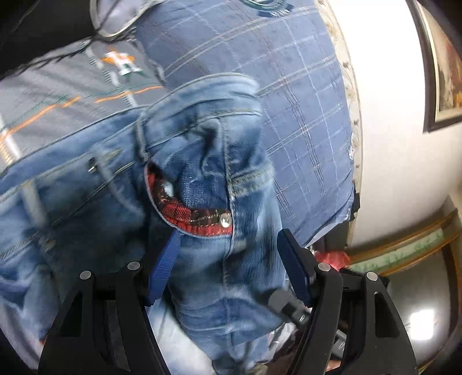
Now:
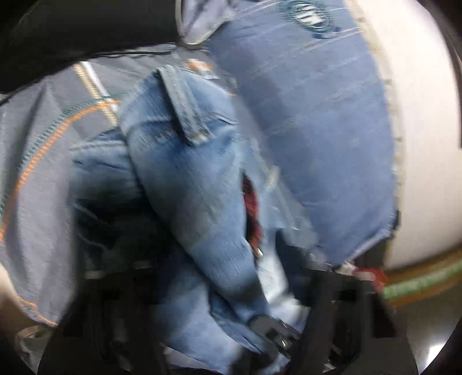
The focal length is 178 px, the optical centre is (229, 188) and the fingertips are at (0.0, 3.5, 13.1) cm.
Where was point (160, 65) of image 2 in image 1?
[66, 71]
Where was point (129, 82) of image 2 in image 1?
[24, 103]
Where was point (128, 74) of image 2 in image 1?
[27, 93]
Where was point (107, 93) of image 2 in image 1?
[3, 124]
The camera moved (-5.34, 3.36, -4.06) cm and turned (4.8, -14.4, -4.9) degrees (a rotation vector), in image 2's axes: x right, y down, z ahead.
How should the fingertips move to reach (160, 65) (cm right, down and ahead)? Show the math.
Same point in image 1: (66, 71)
Lens distortion: too large to triangulate
Estimated depth: about 20.9 cm
Right of the camera: about -10.4 cm
Down from the camera: about -18.8 cm
From the fingertips = (right, down, depth) - fingertips = (-10.4, -18.8, 20.9) - (0.0, 3.5, 13.1) = (-10.4, -22.3, 7.8) cm
Between the fingers? no
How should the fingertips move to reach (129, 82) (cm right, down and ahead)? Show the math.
Same point in image 1: (24, 103)
Lens distortion: too large to triangulate
Estimated depth: about 16.2 cm
Right of the camera: about -12.1 cm
Down from the camera: about -12.9 cm
From the fingertips = (right, down, depth) - fingertips = (-12.1, -12.9, 16.2) - (0.0, 3.5, 13.1) = (-12.1, -16.4, 3.1) cm
Between the fingers? no
